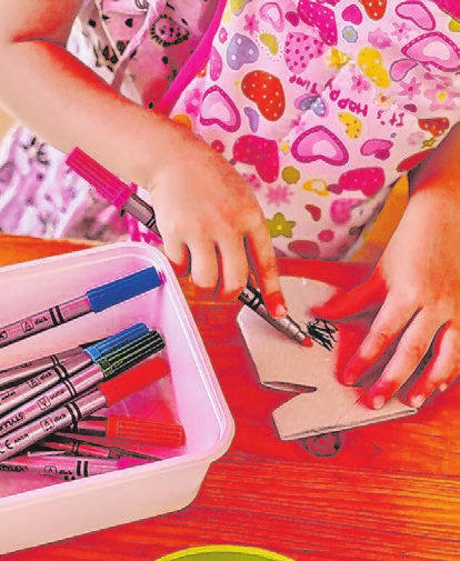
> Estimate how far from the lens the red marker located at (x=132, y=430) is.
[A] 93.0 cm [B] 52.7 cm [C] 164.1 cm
B
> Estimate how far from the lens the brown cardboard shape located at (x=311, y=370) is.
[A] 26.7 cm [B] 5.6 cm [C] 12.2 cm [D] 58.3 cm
D
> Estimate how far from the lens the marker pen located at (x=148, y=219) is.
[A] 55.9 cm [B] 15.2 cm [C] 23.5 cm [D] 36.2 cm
A
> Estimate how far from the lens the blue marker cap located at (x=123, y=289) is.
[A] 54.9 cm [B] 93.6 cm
A
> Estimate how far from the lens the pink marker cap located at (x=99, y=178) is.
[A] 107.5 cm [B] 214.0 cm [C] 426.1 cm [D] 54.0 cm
D
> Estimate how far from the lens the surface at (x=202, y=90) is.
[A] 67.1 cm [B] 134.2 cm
A
